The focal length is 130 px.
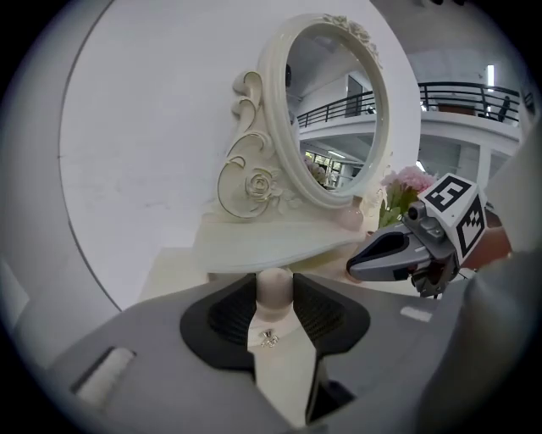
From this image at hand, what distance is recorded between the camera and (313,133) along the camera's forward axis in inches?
159.07

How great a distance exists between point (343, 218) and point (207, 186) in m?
0.392

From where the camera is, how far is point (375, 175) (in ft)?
1.302

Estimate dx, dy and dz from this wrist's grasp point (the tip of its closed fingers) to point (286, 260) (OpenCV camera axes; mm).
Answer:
(15, 21, 94)

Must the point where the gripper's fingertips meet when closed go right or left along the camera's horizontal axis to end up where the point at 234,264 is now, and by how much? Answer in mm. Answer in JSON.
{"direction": "left", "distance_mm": 64}

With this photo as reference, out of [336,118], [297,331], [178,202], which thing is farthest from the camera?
[336,118]

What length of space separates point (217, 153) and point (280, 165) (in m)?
0.140

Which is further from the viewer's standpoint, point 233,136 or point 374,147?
point 374,147

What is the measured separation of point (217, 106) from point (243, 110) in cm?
6.3

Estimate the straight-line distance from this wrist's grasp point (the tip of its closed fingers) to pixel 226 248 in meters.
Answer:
0.127

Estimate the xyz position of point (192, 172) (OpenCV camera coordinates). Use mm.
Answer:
(-171, -92, 240)

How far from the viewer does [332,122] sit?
338.8 cm

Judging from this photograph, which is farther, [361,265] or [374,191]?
[374,191]

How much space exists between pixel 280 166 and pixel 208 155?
157 mm

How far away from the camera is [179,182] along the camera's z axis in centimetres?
23.7

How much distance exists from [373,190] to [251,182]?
0.487 metres

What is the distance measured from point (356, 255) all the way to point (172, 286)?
0.326 m

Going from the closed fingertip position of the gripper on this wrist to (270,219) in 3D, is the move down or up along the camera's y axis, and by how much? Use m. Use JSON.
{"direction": "up", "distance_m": 0.045}

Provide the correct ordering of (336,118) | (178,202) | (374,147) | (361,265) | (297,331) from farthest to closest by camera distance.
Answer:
(336,118) → (374,147) → (178,202) → (297,331) → (361,265)

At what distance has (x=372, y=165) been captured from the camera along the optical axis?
1.321 ft

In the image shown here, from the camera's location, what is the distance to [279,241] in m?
0.253

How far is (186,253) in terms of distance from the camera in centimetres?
27.9

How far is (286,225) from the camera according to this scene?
330 mm

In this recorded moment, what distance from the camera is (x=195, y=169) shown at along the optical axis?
0.784 ft

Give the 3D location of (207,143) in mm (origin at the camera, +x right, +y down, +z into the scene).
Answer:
(-136, -149, 228)

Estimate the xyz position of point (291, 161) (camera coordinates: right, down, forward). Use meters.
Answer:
(0.042, -0.119, 0.266)
